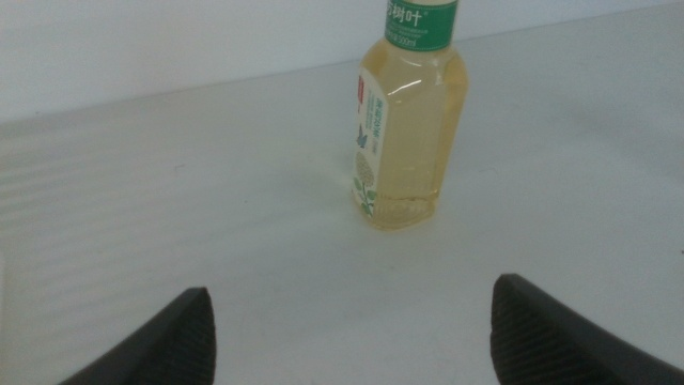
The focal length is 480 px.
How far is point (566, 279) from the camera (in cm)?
35.6
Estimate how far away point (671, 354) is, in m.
0.310
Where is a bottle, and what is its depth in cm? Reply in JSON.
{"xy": [412, 76], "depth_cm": 29.1}
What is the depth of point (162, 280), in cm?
35.2
